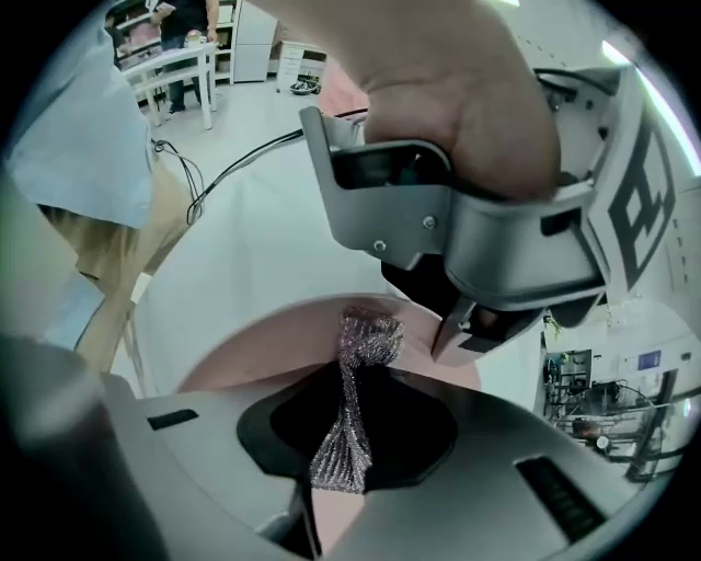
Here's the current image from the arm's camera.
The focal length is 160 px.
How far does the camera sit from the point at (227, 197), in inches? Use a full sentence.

In this image, the depth of the point at (227, 197) is roughly 4.5 in.

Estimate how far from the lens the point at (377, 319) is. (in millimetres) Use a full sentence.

Relative to the camera, the point at (377, 319) sits at a depth of 97 mm.

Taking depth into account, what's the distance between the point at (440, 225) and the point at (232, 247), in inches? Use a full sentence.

The segment joining the point at (440, 225) and the point at (232, 247) has a length of 5.3 in.

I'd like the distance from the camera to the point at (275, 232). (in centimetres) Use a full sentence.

The distance between the lens and the point at (275, 232) is 12.3 cm.

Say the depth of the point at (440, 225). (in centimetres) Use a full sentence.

Looking through the camera, the point at (440, 225) is about 6.4 cm away.

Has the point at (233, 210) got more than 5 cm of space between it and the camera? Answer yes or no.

yes

